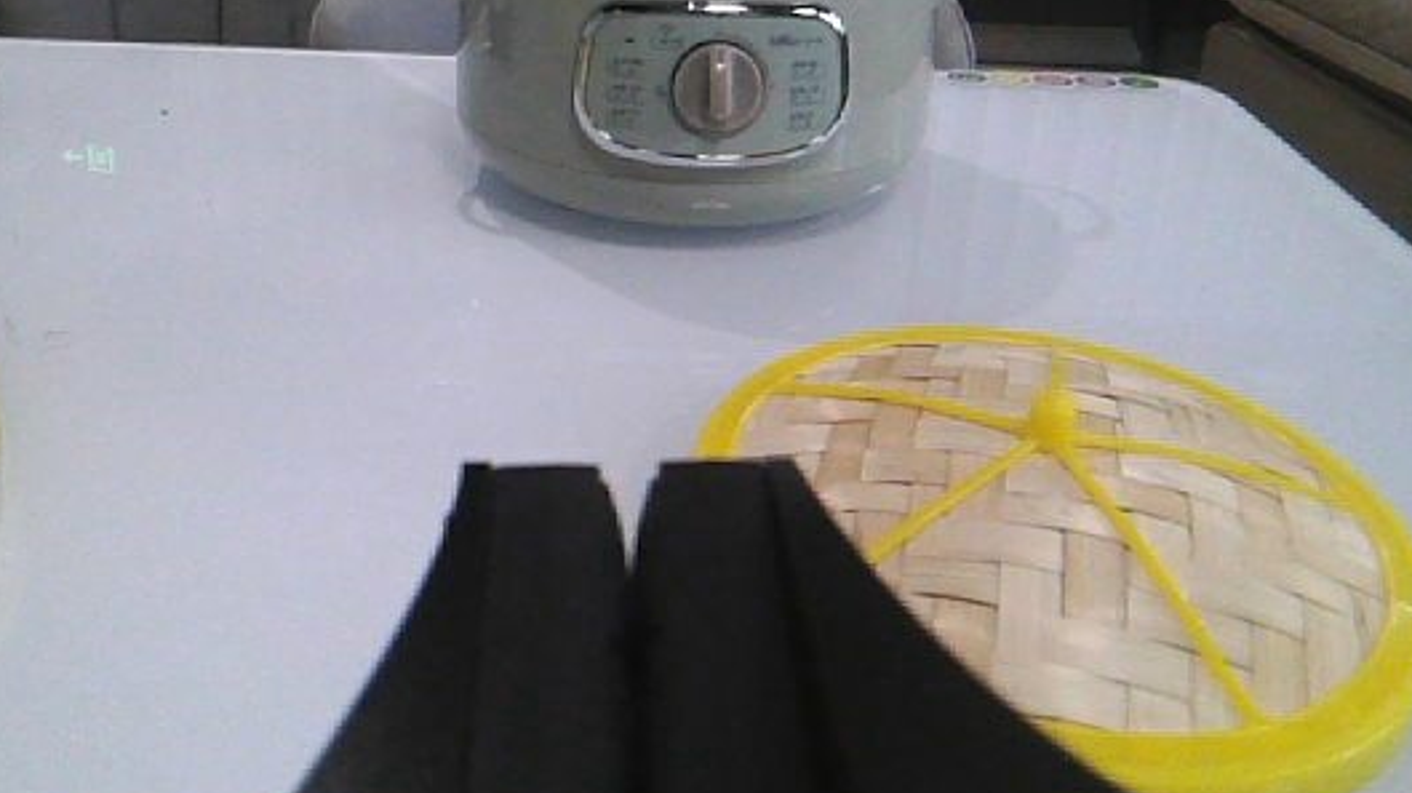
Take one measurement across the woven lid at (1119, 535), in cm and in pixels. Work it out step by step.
True span ~ 21.6 cm
Endpoints: (863, 334), (1394, 751)
Apparent span = sqrt((1394 - 863)**2 + (751 - 334)**2) = 675 px
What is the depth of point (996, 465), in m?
0.396
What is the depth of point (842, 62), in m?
0.583
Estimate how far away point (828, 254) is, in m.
0.620
